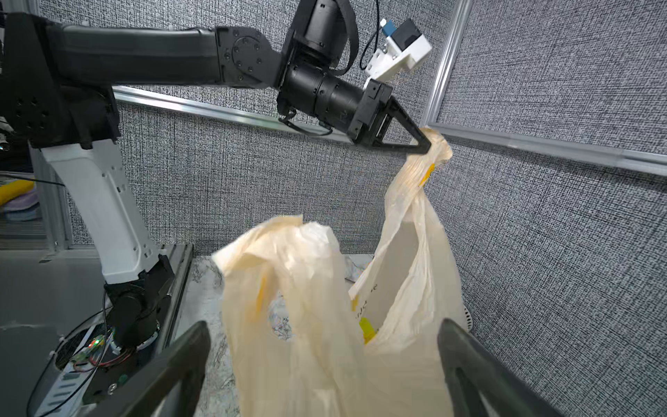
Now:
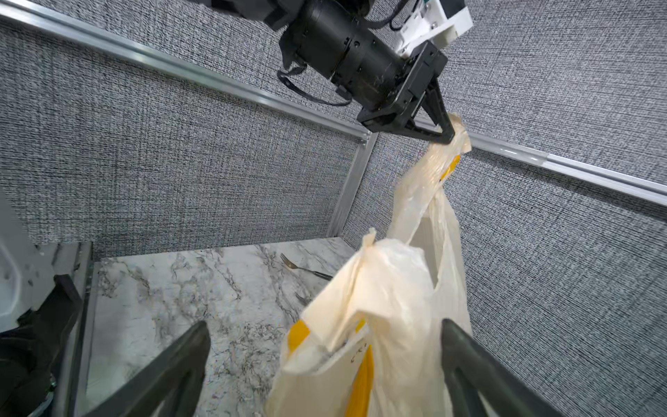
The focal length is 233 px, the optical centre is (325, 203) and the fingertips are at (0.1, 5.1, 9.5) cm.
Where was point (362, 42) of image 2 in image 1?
[327, 89]
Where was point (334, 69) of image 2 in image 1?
[312, 111]
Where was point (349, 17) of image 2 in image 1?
[319, 73]
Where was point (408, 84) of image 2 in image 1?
[357, 115]
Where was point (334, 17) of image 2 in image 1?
[306, 75]
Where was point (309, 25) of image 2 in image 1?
[289, 84]
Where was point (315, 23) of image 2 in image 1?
[293, 82]
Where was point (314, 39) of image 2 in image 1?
[295, 93]
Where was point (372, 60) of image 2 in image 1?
[336, 100]
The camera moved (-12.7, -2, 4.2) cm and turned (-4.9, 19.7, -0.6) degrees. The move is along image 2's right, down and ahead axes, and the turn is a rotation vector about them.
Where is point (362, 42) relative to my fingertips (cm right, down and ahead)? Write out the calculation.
Match in image 1: (327, 89)
Lens distortion: small
With the camera's turn undone = (327, 89) rotated by (4.9, -19.7, 0.6) degrees = (243, 55)
Parallax in x = 243 - 362 = -119 px
Pixels from centre = 243 - 325 = -82 px
Depth = (focal length × move right - pixels from centre × move ahead) / parallax = (233 × (-12.7) - (-82) × 4.2) / (-119) = (-2959.1 - (-344.4)) / (-119) = -2614.7 / (-119) = 22.0 cm
Right of the camera ≈ 3.5 cm
Down from the camera ≈ -14.2 cm
Offset = (right, down, depth) - fingertips = (3.5, -14.2, 22.0) - (0.1, 5.1, 9.5) = (3.4, -19.3, 12.5) cm
If I closed now, would that point be between the fingertips? no
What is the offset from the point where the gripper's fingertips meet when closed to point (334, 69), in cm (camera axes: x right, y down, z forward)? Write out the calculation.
Match in image 1: (312, 111)
Lens distortion: small
With the camera's turn undone = (312, 111) rotated by (4.9, -19.7, 0.6) degrees = (225, 77)
Parallax in x = 225 - 334 = -109 px
Pixels from centre = 225 - 325 = -100 px
Depth = (focal length × move right - pixels from centre × move ahead) / parallax = (233 × (-12.7) - (-100) × 4.2) / (-109) = (-2959.1 - (-420)) / (-109) = -2539.1 / (-109) = 23.3 cm
Right of the camera ≈ 0.8 cm
Down from the camera ≈ -12.5 cm
Offset = (right, down, depth) - fingertips = (0.8, -12.5, 23.3) - (0.1, 5.1, 9.5) = (0.7, -17.6, 13.8) cm
If I closed now, would that point be between the fingertips? no
